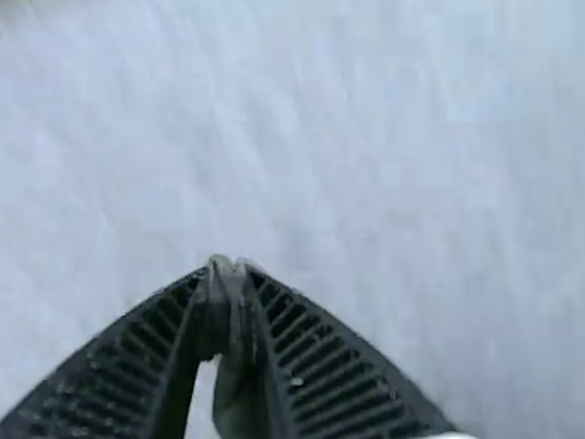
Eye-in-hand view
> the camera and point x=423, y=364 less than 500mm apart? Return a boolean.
true
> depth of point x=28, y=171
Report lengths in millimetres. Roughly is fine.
400mm
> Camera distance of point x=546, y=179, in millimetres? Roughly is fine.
386mm
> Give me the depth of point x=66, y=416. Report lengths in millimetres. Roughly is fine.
86mm
